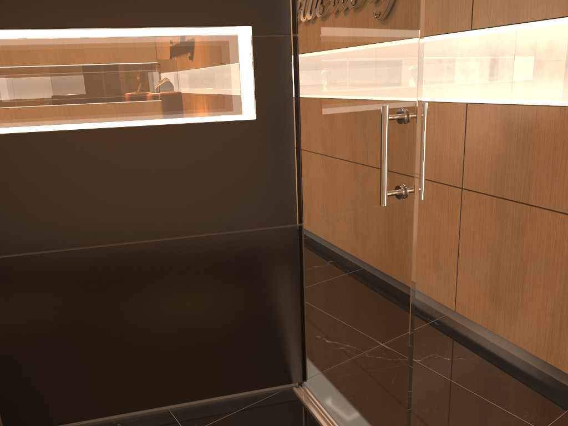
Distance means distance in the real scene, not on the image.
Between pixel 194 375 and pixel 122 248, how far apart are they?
752mm

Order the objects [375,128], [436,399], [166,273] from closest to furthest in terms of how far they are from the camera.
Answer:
1. [375,128]
2. [166,273]
3. [436,399]

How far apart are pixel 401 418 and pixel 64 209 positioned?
1.61 meters

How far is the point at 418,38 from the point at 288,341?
5.48 ft

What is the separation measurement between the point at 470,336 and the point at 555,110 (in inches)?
58.7

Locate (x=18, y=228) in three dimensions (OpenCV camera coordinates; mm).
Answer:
(-1137, 68, 2107)

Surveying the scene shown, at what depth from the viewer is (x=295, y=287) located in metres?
2.49

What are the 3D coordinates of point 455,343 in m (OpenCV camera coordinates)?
(1.07, 0.81, 3.06)

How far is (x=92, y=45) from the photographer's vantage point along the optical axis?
6.58ft

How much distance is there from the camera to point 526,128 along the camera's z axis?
100 inches

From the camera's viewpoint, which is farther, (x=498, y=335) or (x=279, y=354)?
(x=498, y=335)

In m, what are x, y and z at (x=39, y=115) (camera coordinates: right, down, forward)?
(-1.01, -0.40, 2.02)

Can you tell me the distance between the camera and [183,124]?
85.3 inches

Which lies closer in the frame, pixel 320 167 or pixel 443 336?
pixel 320 167

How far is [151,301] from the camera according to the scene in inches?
91.6

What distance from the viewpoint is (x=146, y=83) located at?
2089mm

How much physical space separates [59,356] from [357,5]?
1987 mm

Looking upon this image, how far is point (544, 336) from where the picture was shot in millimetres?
2631

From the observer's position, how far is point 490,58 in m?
2.70

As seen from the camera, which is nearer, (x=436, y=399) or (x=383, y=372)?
(x=383, y=372)

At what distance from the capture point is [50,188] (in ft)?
6.88

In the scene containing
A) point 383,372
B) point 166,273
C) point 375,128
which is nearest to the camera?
point 375,128

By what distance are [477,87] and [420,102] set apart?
61.0 inches
